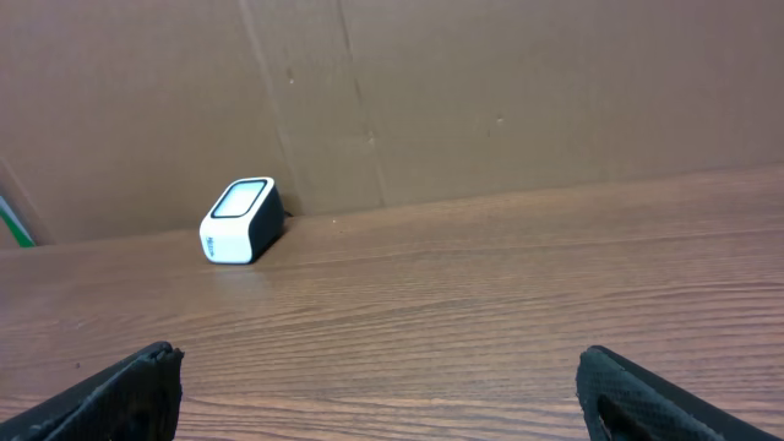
- For a two-finger grasp, how wide is the white barcode scanner at pixel (240, 228)?
- Maybe 4.6 inches.
- Estimate the camera's range to the white barcode scanner at pixel (240, 228).
- Roughly 21.7 inches.
